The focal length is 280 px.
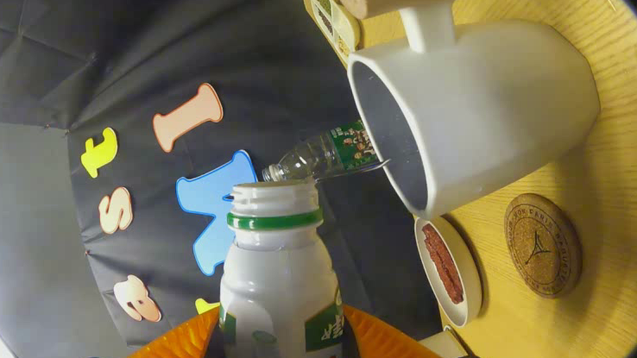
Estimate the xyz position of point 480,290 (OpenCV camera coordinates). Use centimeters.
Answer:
(17.2, 12.6, 23.7)

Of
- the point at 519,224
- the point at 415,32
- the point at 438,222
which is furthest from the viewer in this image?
the point at 438,222

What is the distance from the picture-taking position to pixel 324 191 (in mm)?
707

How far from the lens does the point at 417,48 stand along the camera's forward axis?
0.073m

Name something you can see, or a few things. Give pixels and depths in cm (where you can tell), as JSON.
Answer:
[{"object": "round cork coaster", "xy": [543, 245]}, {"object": "cup", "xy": [487, 124], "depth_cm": 7.0}, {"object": "table", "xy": [624, 133]}, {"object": "small white dish", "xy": [450, 270]}, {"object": "clear bottle", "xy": [331, 154]}]

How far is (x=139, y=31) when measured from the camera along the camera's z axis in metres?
0.791

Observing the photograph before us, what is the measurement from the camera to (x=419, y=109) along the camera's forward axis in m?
0.070

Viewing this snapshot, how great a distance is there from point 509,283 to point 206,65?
976 millimetres

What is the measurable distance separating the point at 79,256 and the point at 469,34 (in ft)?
4.786

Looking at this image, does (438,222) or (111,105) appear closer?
(438,222)

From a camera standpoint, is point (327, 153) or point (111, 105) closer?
point (327, 153)

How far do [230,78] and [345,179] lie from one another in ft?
1.662

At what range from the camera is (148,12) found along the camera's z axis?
756 mm

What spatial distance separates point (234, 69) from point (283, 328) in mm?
889

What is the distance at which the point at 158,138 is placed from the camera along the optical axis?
33.18 inches

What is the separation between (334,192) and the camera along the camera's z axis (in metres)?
0.702

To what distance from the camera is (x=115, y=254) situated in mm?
842

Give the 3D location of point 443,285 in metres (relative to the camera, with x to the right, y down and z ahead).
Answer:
(0.179, 0.165, 0.343)
